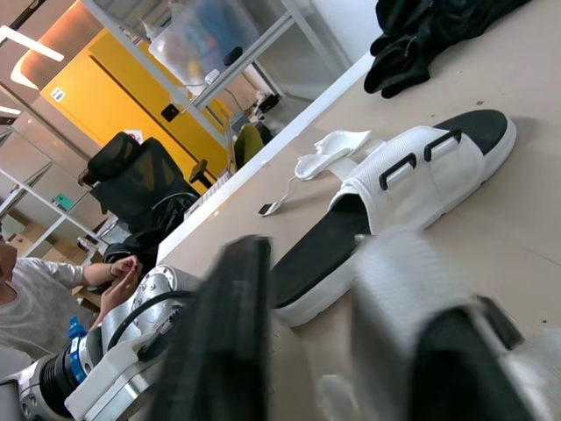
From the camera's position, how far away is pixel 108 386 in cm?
17.7

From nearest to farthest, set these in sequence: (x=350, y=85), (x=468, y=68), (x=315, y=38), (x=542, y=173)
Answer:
(x=542, y=173), (x=468, y=68), (x=350, y=85), (x=315, y=38)

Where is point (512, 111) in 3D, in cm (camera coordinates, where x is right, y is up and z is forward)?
(20.2, 8.9, 30.2)

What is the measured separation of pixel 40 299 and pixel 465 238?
1.358 m

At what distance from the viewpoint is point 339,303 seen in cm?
27.9

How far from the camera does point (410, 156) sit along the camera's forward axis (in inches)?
10.11

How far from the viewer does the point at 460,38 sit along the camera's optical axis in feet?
1.527

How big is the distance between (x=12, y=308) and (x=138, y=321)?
3.706 feet

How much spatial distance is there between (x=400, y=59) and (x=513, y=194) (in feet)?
1.028

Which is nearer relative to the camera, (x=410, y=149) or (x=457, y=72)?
(x=410, y=149)

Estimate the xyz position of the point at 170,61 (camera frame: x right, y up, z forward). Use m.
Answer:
(-0.389, 0.519, 1.180)

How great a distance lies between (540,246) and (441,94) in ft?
0.901

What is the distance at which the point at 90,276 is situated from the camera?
135.3cm

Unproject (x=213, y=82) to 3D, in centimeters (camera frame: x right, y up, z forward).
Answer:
(-22.6, 41.8, 110.9)

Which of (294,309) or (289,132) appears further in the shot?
(289,132)

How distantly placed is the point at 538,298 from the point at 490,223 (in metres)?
0.067

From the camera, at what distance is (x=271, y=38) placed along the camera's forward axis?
44.64 inches

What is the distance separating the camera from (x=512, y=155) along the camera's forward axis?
266 millimetres

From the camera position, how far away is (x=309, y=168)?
391 mm

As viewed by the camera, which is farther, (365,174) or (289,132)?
(289,132)

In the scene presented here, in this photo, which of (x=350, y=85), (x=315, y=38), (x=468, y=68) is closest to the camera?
(x=468, y=68)

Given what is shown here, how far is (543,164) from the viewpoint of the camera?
0.241 metres

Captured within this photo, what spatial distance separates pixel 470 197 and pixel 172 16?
1.246 metres
